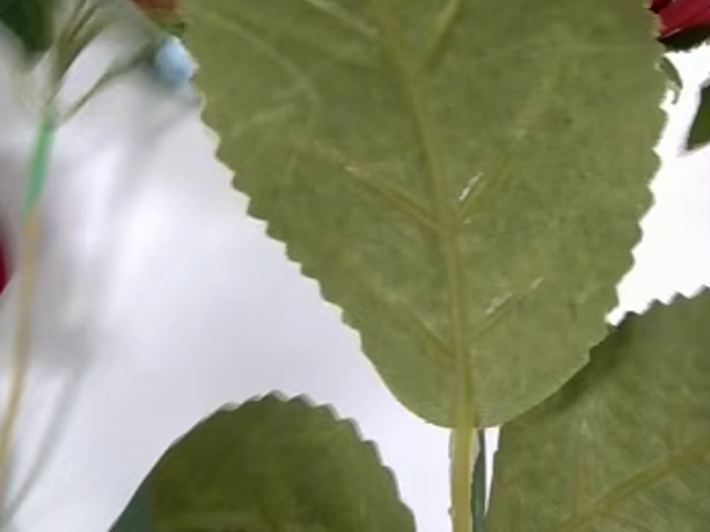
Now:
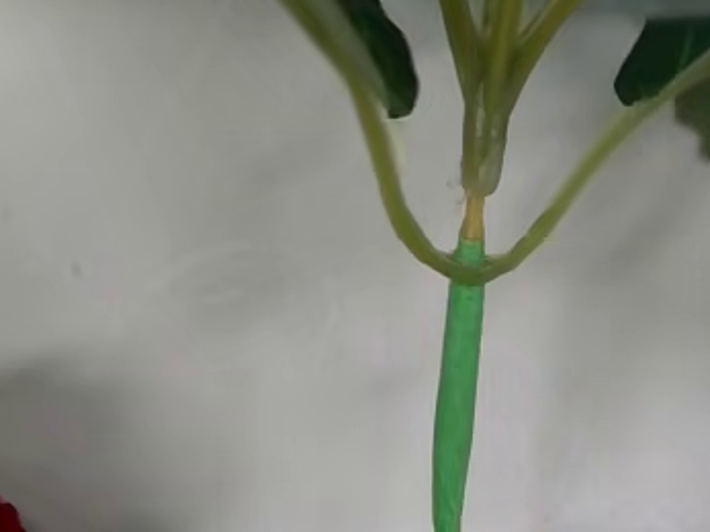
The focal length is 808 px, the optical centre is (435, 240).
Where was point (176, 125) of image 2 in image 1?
[74, 75]
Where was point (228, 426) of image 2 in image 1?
[77, 202]
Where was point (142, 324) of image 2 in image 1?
[50, 154]
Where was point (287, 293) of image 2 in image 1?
[108, 152]
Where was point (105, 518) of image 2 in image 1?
[24, 232]
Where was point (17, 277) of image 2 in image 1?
[4, 126]
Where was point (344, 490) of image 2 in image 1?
[119, 237]
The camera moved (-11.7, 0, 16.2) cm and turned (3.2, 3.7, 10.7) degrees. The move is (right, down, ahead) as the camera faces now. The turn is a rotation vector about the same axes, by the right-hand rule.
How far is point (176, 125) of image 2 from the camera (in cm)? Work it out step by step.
Match in image 1: (74, 75)
Lens distortion: small
Corrected for the turn = (74, 75) rotated by (-3.2, -3.7, -10.7) degrees = (-8, 193)
Disparity in x = -8 − 176 = -184 px
Pixels from centre = -8 − 435 = -443 px
Depth = (focal length × move right − pixels from centre × move ahead) ÷ disparity = (808 × (-11.7) − (-443) × 16.2) ÷ (-184) = (-9453.6 − (-7176.6)) ÷ (-184) = -2277 ÷ (-184) = 12.4 cm
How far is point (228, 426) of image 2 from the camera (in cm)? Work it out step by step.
Match in image 1: (77, 202)
Lens distortion: small
Corrected for the turn = (77, 202) rotated by (-3.2, -3.7, -10.7) degrees = (16, 321)
Disparity in x = 16 − 228 = -212 px
Pixels from centre = 16 − 435 = -419 px
Depth = (focal length × move right − pixels from centre × move ahead) ÷ disparity = (808 × (-11.7) − (-419) × 16.2) ÷ (-212) = (-9453.6 − (-6787.8)) ÷ (-212) = -2665.8 ÷ (-212) = 12.6 cm
